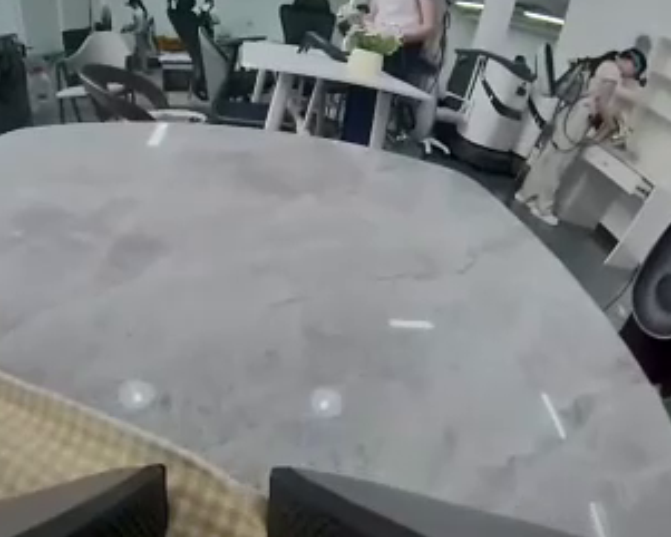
Input: If I drew a straight line from the surface at (119, 326) to the surface at (114, 96), how long would it be, in mm?
Output: ~1256 millimetres
Input: Is the surface at (114, 96) out past 600 millimetres from the camera? True or false?
Output: True
Input: how far away is the surface at (32, 96) from the camera in this shot
I need it in mm.
Output: ~2229 millimetres
Input: Need depth of the surface at (487, 484) from the camera. I need it in mm.
Output: ~132 millimetres
Input: What's the length of the vector from the surface at (487, 484) to the surface at (79, 315), in mm?
Output: ~204 millimetres
Input: Give the depth of the surface at (119, 326) relative to the camera. I need it in mm.
Output: ~132 millimetres
Input: The surface at (181, 61) vs the surface at (293, 395): how much deeper into the scene is the first, in mm?
Output: ~2482 millimetres
